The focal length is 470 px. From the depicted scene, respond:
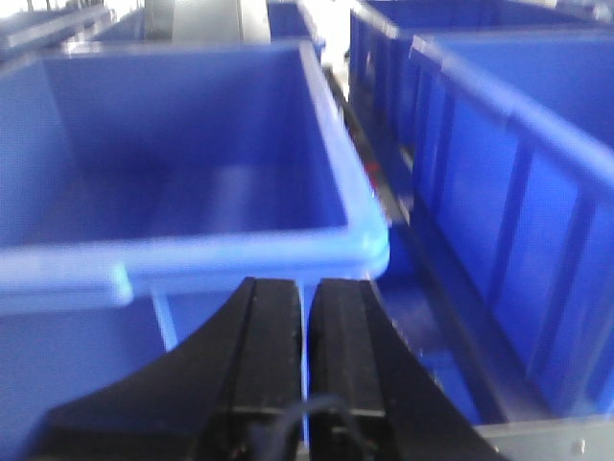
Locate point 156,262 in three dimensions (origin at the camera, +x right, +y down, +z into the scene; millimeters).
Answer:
(-58, 22, 197)

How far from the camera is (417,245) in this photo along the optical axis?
1.600 feet

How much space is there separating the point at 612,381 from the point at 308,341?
27.8 cm

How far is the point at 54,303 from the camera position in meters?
0.195

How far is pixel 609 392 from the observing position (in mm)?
291

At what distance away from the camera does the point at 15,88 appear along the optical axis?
1.676 feet

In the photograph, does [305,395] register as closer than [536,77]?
Yes

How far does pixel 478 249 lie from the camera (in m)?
0.409

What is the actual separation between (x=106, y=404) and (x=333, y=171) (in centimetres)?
21.8

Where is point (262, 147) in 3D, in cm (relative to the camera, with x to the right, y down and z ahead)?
(-4.5, -8.4, 64.3)

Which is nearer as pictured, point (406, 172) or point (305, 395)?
point (305, 395)

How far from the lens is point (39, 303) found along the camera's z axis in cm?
19.7

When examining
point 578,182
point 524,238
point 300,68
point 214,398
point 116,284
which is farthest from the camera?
point 300,68

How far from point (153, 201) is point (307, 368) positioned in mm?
527

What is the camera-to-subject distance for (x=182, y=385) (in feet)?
0.223

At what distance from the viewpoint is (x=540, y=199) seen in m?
0.309

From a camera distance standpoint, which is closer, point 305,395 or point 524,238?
point 305,395

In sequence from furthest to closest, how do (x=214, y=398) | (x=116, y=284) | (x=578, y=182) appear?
(x=578, y=182)
(x=116, y=284)
(x=214, y=398)

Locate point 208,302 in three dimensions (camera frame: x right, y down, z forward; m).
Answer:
(-0.039, 0.042, 0.215)

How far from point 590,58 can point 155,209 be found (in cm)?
56.3

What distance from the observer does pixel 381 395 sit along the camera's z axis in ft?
0.234

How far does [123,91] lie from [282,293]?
55.6 cm

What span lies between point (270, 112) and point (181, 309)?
44.0 cm
